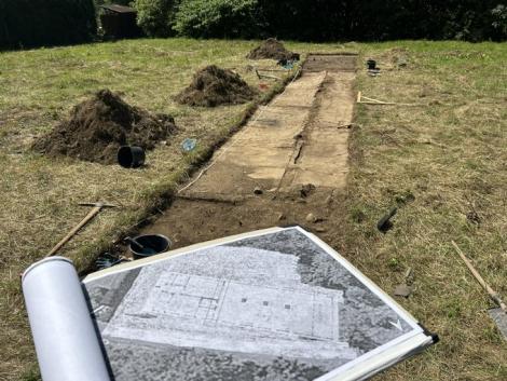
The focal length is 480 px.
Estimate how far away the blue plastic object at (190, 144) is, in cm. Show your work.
Edge pixels: (181, 144), (196, 144)
True size ≈ 20.7 cm
Size in pixels = 196 − 181 = 15 px
Depth = focal length × true size ÷ size in pixels = 480 × 20.7 ÷ 15 = 662.4 cm
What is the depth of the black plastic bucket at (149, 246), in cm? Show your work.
Edge pixels: (129, 249), (170, 241)
True size ≈ 35.4 cm
Size in pixels = √((170 − 129)² + (249 − 241)²) = 42 px
Depth = focal length × true size ÷ size in pixels = 480 × 35.4 ÷ 42 = 404.6 cm
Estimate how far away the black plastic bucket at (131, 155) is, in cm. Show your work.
Edge pixels: (117, 156), (145, 156)
True size ≈ 34.6 cm
Size in pixels = 145 − 117 = 28 px
Depth = focal length × true size ÷ size in pixels = 480 × 34.6 ÷ 28 = 593.1 cm
